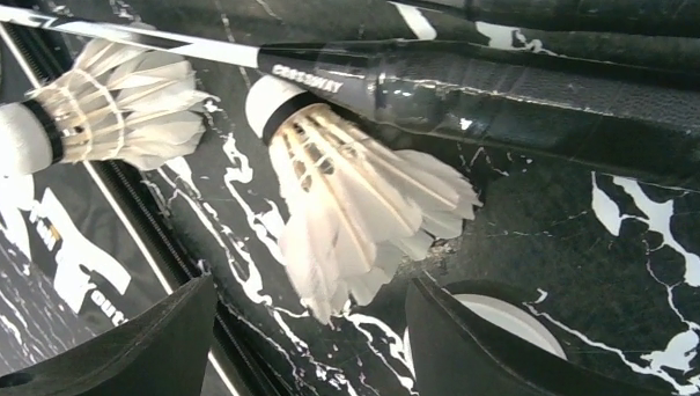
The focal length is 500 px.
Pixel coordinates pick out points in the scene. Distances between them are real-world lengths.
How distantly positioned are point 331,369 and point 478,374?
18.7 centimetres

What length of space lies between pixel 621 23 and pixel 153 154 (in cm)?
17.8

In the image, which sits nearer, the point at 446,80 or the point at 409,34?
the point at 446,80

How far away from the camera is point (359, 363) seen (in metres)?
0.25

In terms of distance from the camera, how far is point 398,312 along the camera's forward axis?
0.22 meters

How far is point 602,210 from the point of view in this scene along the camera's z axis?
6.18 inches

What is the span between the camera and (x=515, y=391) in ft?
0.23

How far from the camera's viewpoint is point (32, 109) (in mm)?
177

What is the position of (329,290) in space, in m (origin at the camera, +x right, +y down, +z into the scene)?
(-0.006, 0.027, 0.146)

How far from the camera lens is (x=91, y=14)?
0.770 ft

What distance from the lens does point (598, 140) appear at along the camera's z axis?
0.12 m

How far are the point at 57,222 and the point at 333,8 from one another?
253 mm

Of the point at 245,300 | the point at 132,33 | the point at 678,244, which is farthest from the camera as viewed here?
the point at 245,300

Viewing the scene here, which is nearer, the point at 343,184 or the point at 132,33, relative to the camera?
the point at 343,184

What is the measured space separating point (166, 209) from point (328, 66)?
6.34 inches

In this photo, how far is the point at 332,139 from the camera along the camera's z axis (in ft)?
0.54

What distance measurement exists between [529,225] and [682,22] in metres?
0.07

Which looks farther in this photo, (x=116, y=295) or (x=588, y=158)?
(x=116, y=295)

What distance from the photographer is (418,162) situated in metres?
0.16

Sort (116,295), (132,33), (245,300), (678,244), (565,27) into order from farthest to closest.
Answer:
(116,295)
(245,300)
(132,33)
(678,244)
(565,27)

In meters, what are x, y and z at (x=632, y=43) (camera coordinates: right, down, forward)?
(0.073, -0.040, 0.136)

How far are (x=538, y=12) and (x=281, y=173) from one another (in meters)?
0.09

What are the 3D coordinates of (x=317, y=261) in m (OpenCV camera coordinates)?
(-0.010, 0.019, 0.147)
